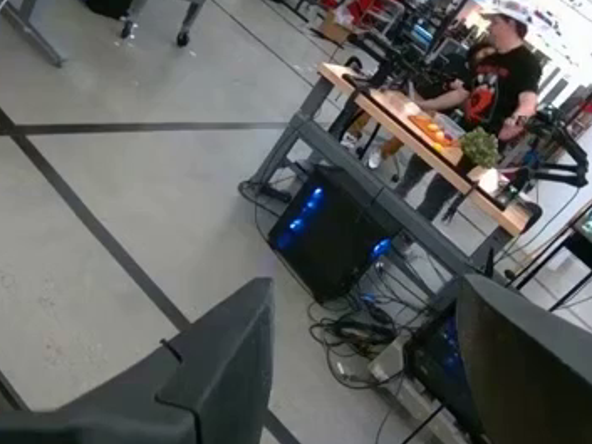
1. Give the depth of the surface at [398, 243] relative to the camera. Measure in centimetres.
304.3 centimetres
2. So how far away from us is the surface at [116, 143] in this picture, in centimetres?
270.2 centimetres
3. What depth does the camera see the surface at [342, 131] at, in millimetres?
3114 millimetres
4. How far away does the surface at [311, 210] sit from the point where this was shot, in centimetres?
268.1 centimetres
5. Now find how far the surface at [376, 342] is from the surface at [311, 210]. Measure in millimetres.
705 millimetres
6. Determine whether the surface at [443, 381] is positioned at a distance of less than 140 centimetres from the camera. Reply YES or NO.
NO
